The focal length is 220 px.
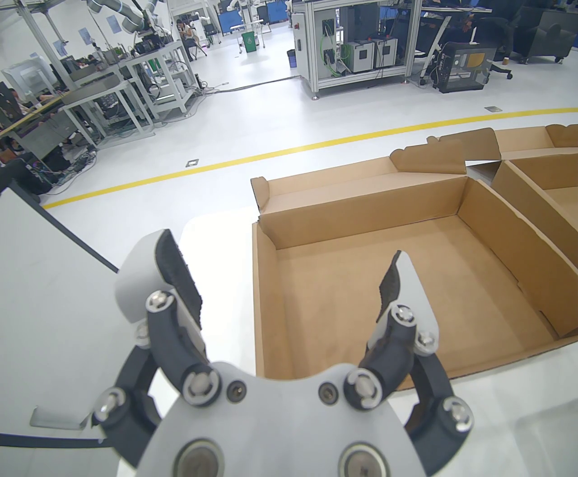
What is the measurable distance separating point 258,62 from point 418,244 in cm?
546.5

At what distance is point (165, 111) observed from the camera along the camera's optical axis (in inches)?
129.00

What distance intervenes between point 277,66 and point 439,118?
327.7 cm

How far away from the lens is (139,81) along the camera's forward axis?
279.9 cm

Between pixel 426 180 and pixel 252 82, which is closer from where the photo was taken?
pixel 426 180

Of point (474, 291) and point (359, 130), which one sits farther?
point (359, 130)

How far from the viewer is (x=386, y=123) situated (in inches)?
77.72

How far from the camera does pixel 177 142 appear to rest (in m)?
2.581

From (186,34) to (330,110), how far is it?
5326mm

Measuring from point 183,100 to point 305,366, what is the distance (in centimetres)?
382.4

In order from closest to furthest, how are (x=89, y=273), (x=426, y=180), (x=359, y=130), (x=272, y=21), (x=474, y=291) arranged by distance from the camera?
(x=474, y=291)
(x=426, y=180)
(x=89, y=273)
(x=359, y=130)
(x=272, y=21)

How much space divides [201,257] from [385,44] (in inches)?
126.11

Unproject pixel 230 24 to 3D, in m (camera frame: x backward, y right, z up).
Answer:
(-5.479, -1.365, 5.878)

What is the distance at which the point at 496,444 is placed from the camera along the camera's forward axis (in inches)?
6.29

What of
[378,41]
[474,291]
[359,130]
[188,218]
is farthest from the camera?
[378,41]

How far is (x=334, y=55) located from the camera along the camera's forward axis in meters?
2.359

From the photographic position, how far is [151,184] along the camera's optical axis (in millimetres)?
2063

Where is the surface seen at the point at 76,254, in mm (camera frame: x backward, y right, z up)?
(-455, -455, -28)

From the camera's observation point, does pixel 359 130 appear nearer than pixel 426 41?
Yes

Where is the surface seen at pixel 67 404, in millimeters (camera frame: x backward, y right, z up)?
(-355, -397, -303)

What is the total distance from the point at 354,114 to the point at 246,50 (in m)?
4.865

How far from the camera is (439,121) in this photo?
1.867 metres

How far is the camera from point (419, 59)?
2.720 m
